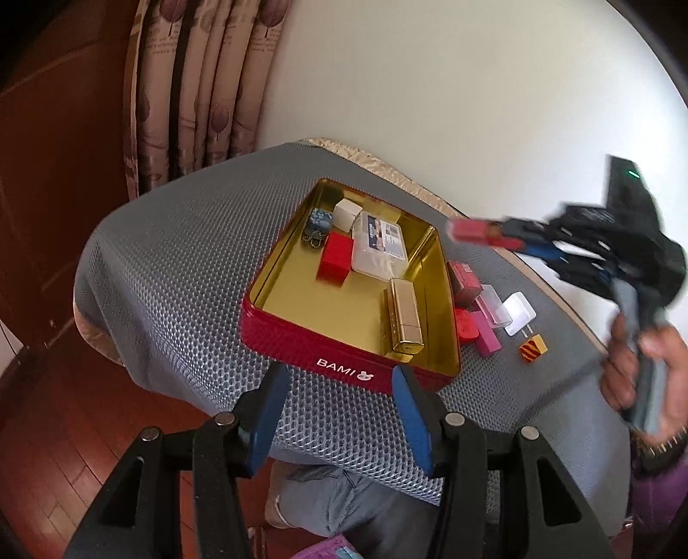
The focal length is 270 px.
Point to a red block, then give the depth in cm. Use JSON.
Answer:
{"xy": [336, 260], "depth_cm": 27.7}

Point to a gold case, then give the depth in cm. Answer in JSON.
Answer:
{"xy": [404, 314], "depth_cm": 25.6}

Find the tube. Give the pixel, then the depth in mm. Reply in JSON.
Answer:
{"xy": [471, 231], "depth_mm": 207}

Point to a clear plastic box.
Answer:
[378,245]

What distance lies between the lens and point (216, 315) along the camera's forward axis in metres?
0.211

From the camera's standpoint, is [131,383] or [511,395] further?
[131,383]

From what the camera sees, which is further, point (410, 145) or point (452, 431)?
point (410, 145)

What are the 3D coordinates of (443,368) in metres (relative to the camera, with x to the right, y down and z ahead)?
(0.092, 0.063, 0.212)

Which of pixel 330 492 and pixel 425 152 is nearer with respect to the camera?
pixel 330 492

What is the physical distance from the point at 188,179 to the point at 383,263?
0.306m

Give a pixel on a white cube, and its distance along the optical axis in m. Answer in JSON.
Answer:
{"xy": [348, 212], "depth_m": 0.321}

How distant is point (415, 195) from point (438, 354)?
40.6 centimetres

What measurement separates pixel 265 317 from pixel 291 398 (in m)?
0.069

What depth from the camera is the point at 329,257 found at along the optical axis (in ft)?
0.909

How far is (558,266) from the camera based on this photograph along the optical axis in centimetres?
15.7

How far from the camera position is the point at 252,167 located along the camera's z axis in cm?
38.6

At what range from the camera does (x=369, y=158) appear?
0.555 meters

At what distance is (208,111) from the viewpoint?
518mm

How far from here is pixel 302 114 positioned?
607 mm

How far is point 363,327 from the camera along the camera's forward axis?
261mm

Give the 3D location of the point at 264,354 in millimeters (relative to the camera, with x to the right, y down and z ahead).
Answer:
(-60, 47, 204)

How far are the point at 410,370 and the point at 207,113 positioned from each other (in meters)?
0.770
